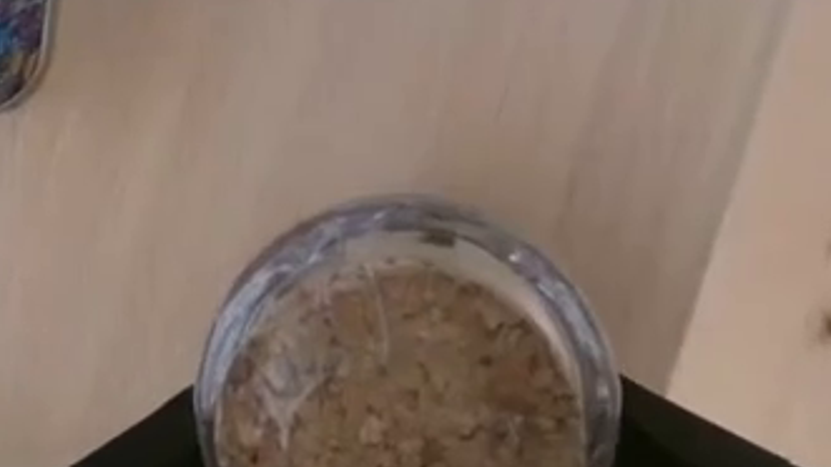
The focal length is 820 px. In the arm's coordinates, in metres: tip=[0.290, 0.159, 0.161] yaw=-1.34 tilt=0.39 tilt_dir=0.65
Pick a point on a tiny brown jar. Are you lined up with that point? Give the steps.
Tiny brown jar: at (407, 402)
Spot straight below the gripper: (416, 403)
Offset right in the image ≈ 0.003 m
Offset up in the image ≈ 0.007 m
Image right, in the arm's axes = (cos(yaw), sin(yaw)) = (cos(-1.34), sin(-1.34)) = (0.229, -0.973)
Image up, in the arm's axes = (-sin(yaw), cos(yaw)) = (0.973, 0.229)
Move = offset right × image right + offset up × image up = 0.003 × (0.229, -0.973) + 0.007 × (0.973, 0.229) = (0.007, -0.001) m
Goal = tip + move = (0.290, 0.159) + (0.007, -0.001) = (0.297, 0.158) m
Length of the move = √(0.007² + (-0.001)²) = 0.007 m
Lined up (within 0.02 m)? 0.007 < 0.02, so yes
